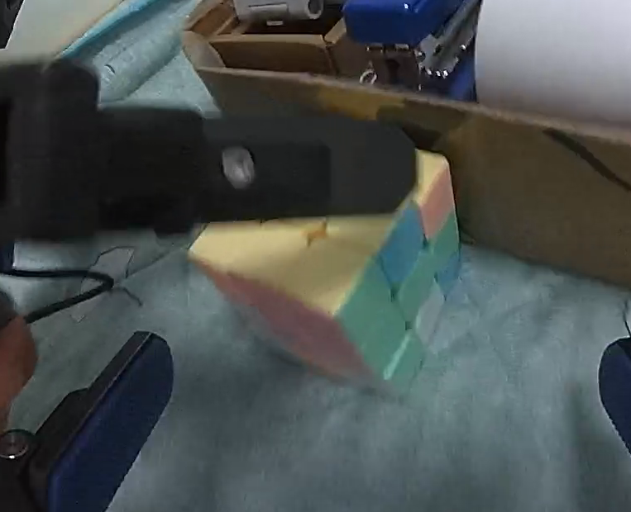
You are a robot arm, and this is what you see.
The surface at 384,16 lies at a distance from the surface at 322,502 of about 5.6 in.
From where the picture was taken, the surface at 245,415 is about 6.7 in away.
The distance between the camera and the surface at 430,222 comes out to 5.6 in.
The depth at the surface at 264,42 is 7.5 in.
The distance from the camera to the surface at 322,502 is 5.6 in.
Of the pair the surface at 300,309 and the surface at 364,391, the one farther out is the surface at 364,391.
